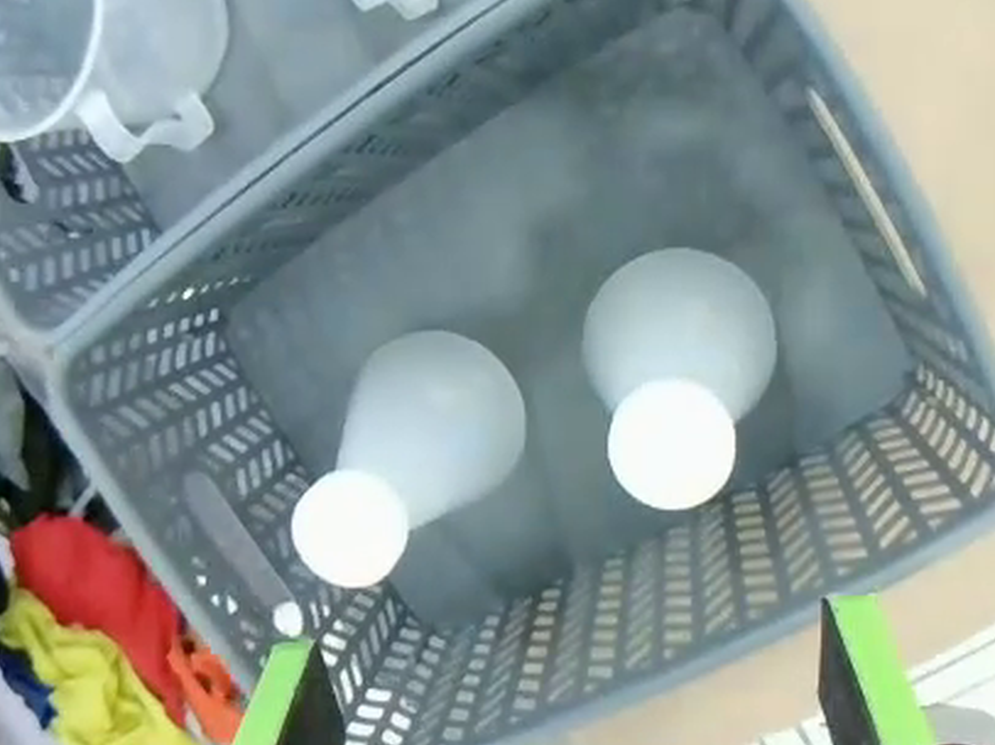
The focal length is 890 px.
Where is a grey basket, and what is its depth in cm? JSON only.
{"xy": [552, 601], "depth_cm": 41.3}
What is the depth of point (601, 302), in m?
0.374
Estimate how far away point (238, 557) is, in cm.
37.1
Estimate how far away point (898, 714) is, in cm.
10.3
